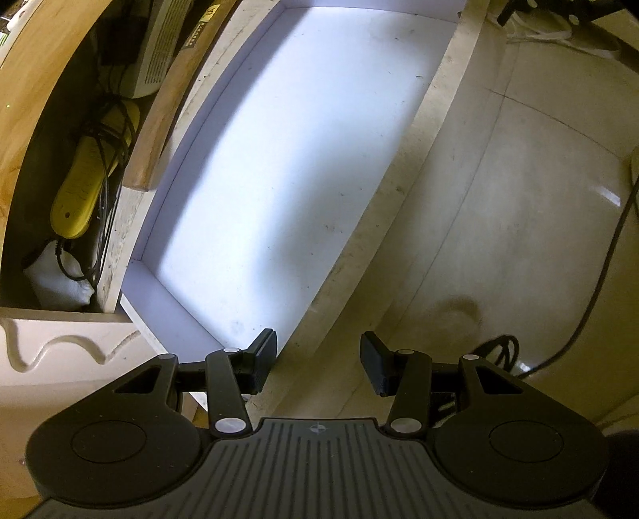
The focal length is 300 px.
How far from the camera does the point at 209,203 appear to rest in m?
0.299

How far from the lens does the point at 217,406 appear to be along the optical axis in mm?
68

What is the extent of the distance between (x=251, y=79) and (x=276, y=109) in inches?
3.06

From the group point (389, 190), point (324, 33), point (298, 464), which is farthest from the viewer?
point (324, 33)

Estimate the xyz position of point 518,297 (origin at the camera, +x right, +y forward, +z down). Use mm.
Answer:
(204, 252, 28)

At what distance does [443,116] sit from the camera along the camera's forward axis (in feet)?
0.414

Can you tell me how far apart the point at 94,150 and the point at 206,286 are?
0.181m

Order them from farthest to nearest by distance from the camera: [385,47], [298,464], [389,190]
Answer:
[385,47]
[389,190]
[298,464]

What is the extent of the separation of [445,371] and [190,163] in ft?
1.135

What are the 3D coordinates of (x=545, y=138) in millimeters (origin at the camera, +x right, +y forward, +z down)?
(263, 244, -151)

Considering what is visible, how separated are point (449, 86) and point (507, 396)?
0.478ft

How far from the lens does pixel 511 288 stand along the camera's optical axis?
25.6cm

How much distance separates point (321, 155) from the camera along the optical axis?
247 mm

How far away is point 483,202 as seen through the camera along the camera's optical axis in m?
0.276

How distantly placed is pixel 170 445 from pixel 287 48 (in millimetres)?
381

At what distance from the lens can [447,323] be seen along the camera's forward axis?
0.918 feet

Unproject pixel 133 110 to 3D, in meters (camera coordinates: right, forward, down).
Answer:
(-0.187, 0.228, -0.162)

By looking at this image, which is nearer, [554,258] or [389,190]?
[389,190]

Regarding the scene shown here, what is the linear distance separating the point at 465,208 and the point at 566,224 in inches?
4.78

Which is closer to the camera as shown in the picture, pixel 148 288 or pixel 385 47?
pixel 385 47

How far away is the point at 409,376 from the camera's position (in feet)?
0.277

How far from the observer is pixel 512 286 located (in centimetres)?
25.5
